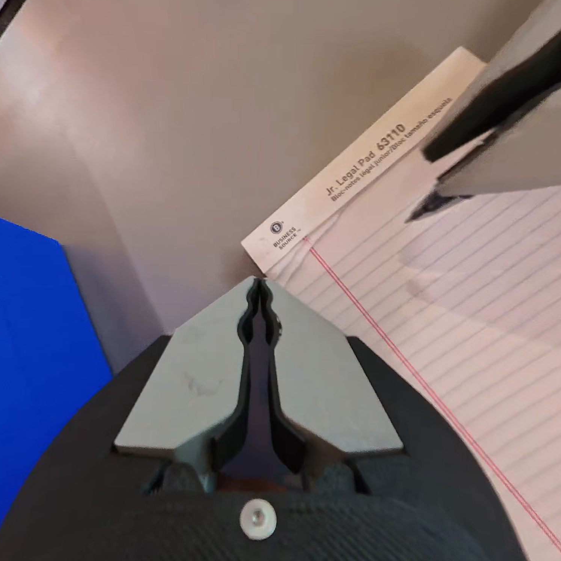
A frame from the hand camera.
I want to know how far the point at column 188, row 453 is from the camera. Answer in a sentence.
The distance between the lens and the point at column 188, row 453 is 6.0cm.
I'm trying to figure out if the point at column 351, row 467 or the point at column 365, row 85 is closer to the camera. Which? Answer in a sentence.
Out of the point at column 351, row 467 and the point at column 365, row 85, closest to the camera is the point at column 351, row 467.
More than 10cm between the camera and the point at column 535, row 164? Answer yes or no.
no
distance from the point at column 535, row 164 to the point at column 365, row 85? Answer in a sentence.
The 3D distance between the point at column 535, row 164 and the point at column 365, row 85 comes to 10.8cm.
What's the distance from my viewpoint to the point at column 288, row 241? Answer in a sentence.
In this image, the depth of the point at column 288, row 241 is roughly 15.5cm.
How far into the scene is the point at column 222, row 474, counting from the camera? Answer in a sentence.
The distance between the lens and the point at column 222, row 474 is 14.4cm.
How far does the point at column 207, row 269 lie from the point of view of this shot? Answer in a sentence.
From the lens, the point at column 207, row 269 is about 16.5cm away.
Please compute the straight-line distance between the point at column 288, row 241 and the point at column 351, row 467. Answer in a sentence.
The 3D distance between the point at column 288, row 241 and the point at column 351, row 467 comes to 11.2cm.
